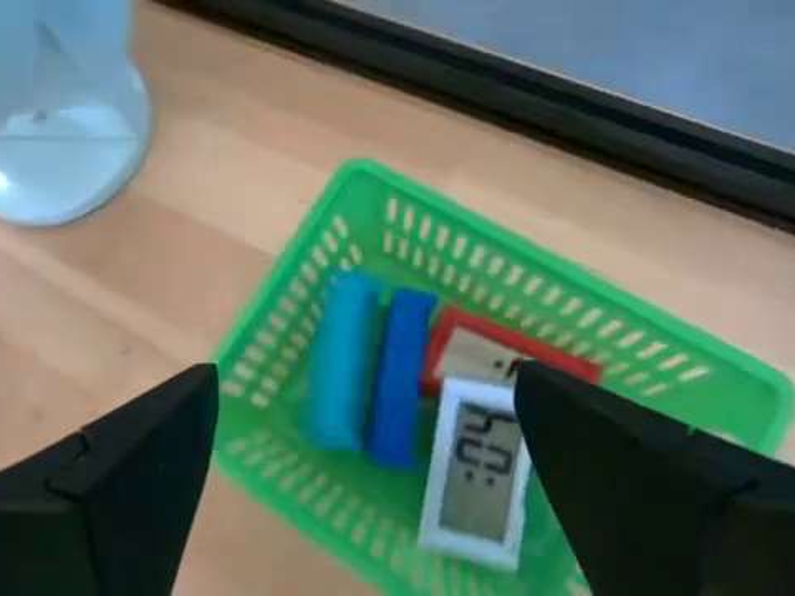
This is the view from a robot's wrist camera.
Query: In the camera image, which side of the green basket near (385, 229) is the hand on: right or left?
Result: left
Query: If the robot picked up the blue block near (393, 437), which way would it have to carry it in the image to reach the green basket near (385, 229), down or up?
Result: up
Query: gripper needs to line up with the blue block near (393, 437). which way should it move sideways, left or right?
Result: right
